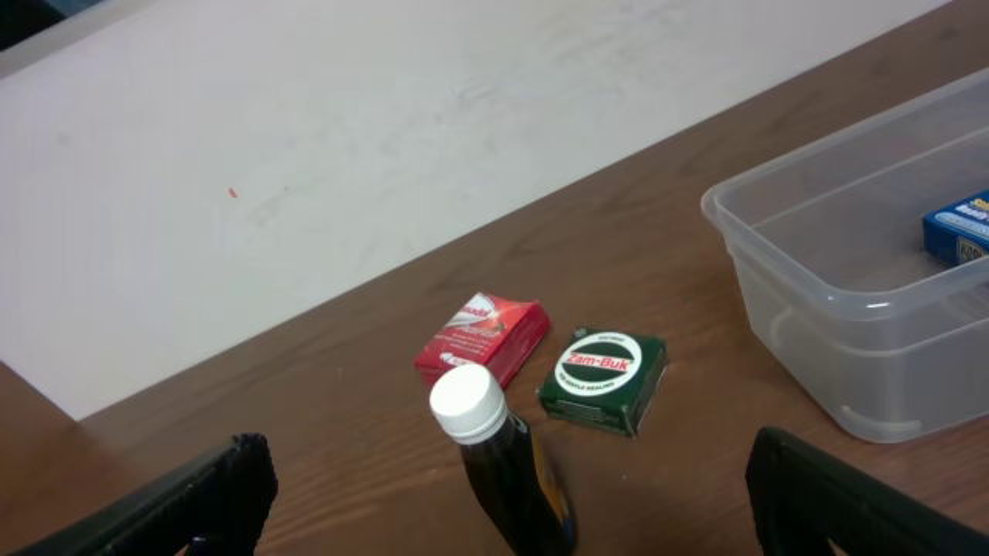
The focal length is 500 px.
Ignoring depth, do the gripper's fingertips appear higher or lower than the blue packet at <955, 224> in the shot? Lower
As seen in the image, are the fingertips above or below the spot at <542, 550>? Above
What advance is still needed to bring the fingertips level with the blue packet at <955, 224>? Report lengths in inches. 7.7 in
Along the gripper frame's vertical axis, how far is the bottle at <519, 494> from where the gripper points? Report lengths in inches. Down 4.4 in
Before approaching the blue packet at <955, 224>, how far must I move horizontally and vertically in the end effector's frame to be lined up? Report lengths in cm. Right 25.9 cm / down 2.4 cm
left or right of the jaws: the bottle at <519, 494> Right
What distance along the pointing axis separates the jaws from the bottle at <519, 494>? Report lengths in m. 0.087 m
